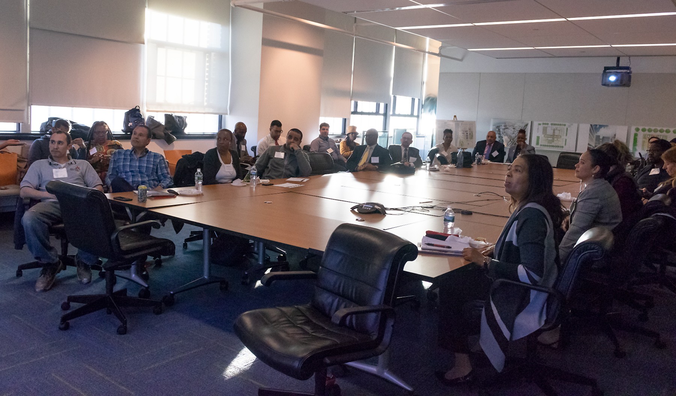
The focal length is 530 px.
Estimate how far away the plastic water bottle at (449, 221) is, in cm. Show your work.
Edge pixels: (450, 206), (449, 233)
Physical size parallel to the image plane ~ 17.7 cm
Size in the image = sqrt((450 - 449)**2 + (233 - 206)**2) = 27 px
Distance from the camera = focal length * physical size / size in the image = 530 * 17.7 / 27 = 347.4 cm
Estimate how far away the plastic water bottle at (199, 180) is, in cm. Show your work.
Edge pixels: (199, 168), (199, 192)
Physical size parallel to the image plane ~ 20.4 cm
Size in the image = 192 - 168 = 24 px
Distance from the camera = focal length * physical size / size in the image = 530 * 20.4 / 24 = 450.5 cm
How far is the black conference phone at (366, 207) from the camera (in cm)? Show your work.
Edge pixels: (350, 208), (385, 209)
Physical size parallel to the image plane ~ 25.4 cm
Size in the image = sqrt((385 - 350)**2 + (209 - 208)**2) = 35 px
Distance from the camera = focal length * physical size / size in the image = 530 * 25.4 / 35 = 384.6 cm
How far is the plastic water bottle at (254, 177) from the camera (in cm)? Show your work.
Edge pixels: (253, 165), (254, 187)
Physical size parallel to the image plane ~ 20.0 cm
Size in the image = sqrt((254 - 253)**2 + (187 - 165)**2) = 22 px
Distance from the camera = focal length * physical size / size in the image = 530 * 20.0 / 22 = 481.8 cm
